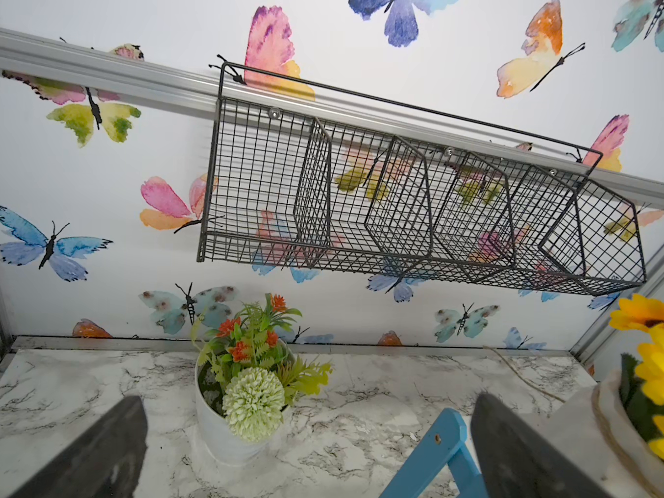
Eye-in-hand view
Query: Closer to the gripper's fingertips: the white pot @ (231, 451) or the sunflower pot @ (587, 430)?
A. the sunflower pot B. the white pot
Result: A. the sunflower pot
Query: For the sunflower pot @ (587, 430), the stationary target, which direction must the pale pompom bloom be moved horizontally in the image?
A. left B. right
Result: B. right
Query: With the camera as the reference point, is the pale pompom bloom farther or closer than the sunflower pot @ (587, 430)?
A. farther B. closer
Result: A. farther
